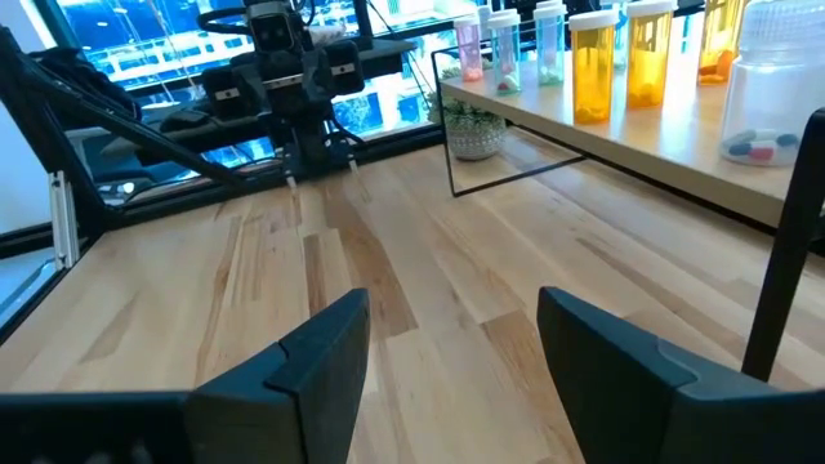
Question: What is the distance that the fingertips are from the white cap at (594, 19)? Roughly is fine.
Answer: 8 inches away.

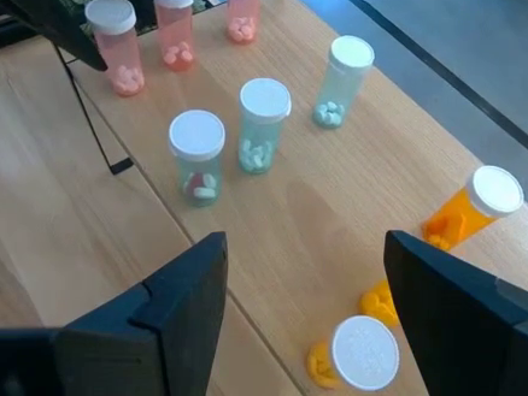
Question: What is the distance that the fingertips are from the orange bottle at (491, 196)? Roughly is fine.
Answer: 5 inches away.

